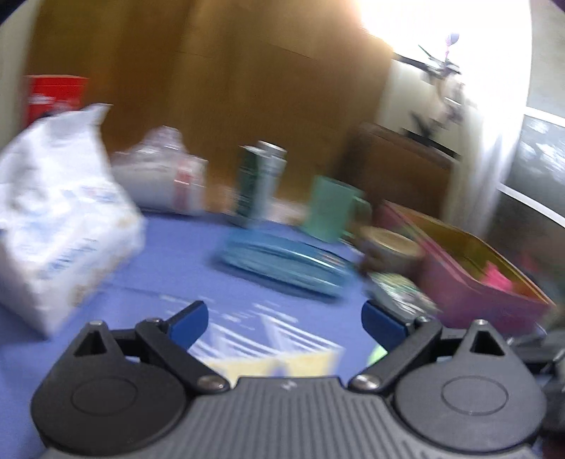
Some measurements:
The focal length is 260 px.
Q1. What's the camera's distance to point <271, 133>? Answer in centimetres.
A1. Its depth is about 44.5 centimetres.

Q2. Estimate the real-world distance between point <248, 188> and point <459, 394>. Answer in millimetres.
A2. It comes to 367 millimetres.

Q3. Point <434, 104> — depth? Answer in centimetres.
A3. Roughly 49.2 centimetres from the viewpoint.

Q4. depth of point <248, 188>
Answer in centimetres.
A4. Maybe 37.7 centimetres.

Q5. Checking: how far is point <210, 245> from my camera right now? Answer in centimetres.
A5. Close to 30.4 centimetres.

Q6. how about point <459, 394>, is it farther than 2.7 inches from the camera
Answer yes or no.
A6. No

